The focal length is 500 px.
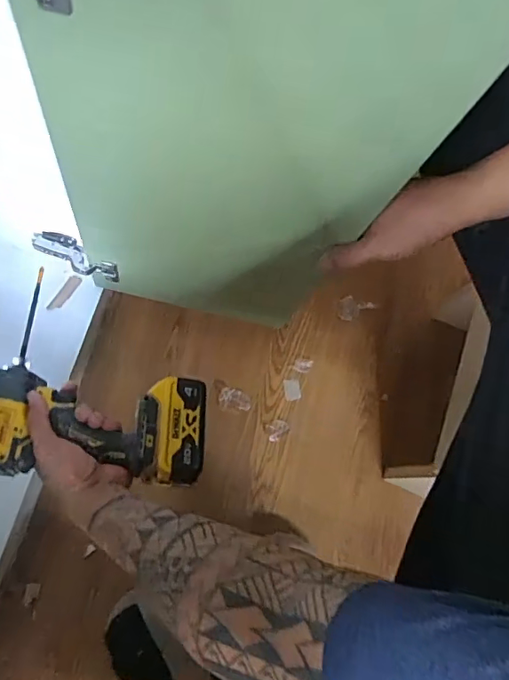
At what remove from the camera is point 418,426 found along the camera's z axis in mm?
918

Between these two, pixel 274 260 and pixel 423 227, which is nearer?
pixel 423 227

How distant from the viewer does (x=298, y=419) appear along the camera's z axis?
821mm

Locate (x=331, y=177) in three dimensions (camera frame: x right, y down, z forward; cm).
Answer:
(5.6, -12.7, 40.1)

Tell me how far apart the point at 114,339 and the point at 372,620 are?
61.3 centimetres

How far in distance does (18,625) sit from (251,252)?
1.925 ft

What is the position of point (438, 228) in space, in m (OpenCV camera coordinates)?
(0.149, -0.096, 0.452)

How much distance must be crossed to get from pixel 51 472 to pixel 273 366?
41.5 centimetres

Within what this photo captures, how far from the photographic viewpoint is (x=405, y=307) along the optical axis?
36.04 inches

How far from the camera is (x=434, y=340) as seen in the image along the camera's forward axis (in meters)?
0.926

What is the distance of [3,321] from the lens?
28.22 inches

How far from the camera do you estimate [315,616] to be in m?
0.297

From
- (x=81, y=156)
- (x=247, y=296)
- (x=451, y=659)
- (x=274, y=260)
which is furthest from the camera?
(x=247, y=296)

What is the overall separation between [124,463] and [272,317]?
0.309m

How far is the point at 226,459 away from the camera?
773mm

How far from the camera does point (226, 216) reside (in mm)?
481

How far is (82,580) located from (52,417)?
343 mm

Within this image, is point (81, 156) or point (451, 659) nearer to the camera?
point (451, 659)

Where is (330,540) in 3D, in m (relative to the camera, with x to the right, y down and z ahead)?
(0.101, 0.285, 0.765)

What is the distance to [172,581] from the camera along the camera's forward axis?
0.370 metres

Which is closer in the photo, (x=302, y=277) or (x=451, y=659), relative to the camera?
(x=451, y=659)

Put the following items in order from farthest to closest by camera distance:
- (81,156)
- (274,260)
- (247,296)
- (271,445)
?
(271,445)
(247,296)
(274,260)
(81,156)

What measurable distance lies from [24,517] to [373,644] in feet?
1.844
